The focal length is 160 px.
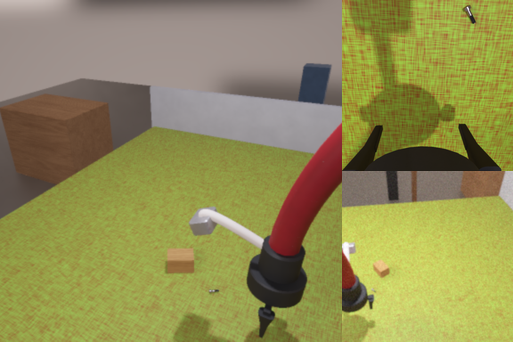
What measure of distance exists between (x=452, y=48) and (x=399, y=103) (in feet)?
0.32

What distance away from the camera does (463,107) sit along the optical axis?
0.21m

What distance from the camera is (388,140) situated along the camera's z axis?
23.4 centimetres

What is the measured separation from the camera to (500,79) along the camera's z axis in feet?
0.65

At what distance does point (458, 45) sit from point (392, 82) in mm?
90

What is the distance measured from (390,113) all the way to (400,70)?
0.213ft

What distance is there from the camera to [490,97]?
0.680ft

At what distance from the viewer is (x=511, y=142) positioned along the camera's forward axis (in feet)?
0.79

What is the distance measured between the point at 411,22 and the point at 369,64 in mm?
69

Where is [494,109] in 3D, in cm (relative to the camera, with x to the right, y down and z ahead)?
(8.9, 3.2, 21.5)

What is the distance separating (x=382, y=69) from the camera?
0.621ft

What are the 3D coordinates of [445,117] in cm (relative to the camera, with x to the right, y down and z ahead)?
(2.5, 4.4, 21.9)

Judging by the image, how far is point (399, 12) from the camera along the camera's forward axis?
0.540 feet

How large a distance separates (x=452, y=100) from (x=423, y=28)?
0.10 metres

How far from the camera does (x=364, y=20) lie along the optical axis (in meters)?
0.17

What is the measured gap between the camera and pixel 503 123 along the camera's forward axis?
22.5 cm

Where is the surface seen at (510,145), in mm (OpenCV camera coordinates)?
(124, 91, 242)
